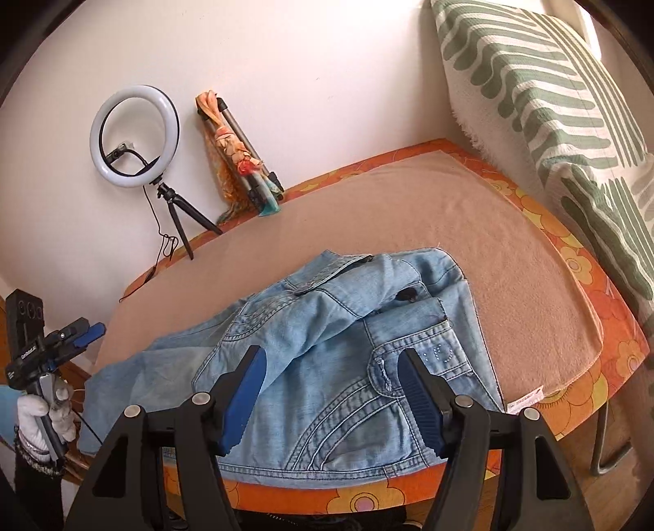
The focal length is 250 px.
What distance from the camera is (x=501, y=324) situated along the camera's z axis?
0.216 metres

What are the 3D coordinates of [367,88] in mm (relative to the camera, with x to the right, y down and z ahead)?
(87, -447, 447)

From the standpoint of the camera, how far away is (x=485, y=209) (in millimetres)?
324

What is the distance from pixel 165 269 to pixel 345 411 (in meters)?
0.657

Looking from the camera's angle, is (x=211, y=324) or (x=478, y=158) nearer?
(x=211, y=324)

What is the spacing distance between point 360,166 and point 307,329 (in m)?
0.462

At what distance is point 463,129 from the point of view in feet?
1.421

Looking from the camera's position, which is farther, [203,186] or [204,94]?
[203,186]

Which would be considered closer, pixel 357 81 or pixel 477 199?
pixel 477 199

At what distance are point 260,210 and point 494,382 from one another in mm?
547

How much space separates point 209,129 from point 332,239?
371mm

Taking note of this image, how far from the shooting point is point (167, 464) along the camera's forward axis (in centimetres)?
22.3

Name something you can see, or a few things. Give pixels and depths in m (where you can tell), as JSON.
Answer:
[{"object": "white tag", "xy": [525, 400], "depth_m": 0.155}, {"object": "tripod", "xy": [178, 199], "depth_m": 0.504}, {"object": "jeans", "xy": [327, 334], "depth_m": 0.246}, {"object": "green-and-white striped cushion", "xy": [544, 94]}]

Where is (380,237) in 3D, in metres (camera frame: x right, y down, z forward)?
(0.076, -0.067, 0.366)

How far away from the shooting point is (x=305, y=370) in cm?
25.5

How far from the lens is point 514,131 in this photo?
0.331 meters

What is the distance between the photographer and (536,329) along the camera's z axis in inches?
7.62

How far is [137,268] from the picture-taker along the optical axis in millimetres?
711
